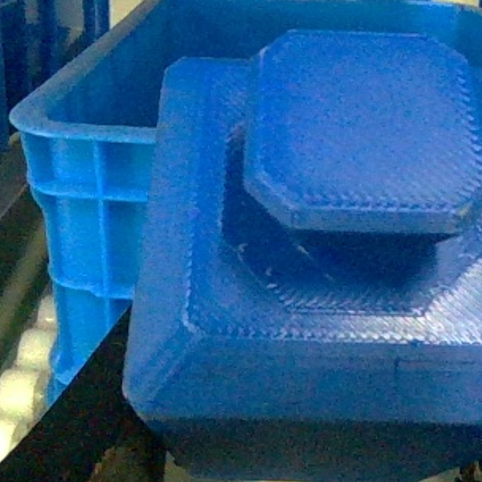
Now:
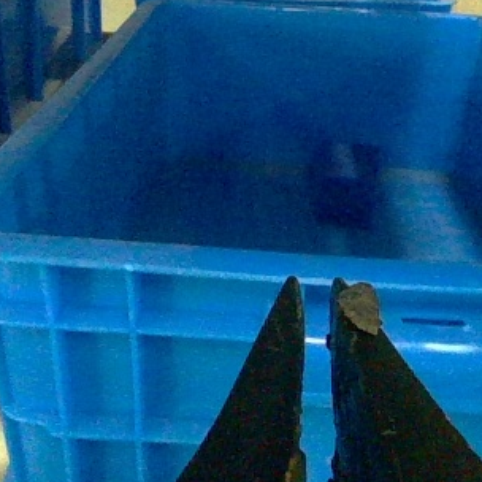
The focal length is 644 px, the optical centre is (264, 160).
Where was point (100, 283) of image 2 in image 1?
[138, 161]
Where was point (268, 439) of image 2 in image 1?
on the gripper
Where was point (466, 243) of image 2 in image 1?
hidden
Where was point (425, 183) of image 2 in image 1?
hidden
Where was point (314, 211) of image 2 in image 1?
hidden
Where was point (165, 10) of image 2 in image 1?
out of view
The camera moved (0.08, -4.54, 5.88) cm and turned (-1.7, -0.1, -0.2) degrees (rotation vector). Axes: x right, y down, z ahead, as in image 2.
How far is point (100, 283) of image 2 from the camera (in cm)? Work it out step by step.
Same point in image 1: (138, 161)
Lens distortion: small
With the camera's turn undone = (138, 161) rotated by (1.7, 0.1, 0.2) degrees = (139, 141)
Parallax in y = 141 − 283 = -142 px
Pixels from centre = 141 − 160 = -19 px
Depth = (focal length × move down − pixels from centre × move ahead) ÷ parallax = (644 × (-4.54) − (-19) × 5.88) ÷ (-142) = (-2923.76 − (-111.72)) ÷ (-142) = -2812.04 ÷ (-142) = 19.8 cm
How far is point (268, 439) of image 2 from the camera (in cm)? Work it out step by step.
Same point in image 1: it moves with the camera, so can't triangulate
Estimated depth ≈ 6.7 cm
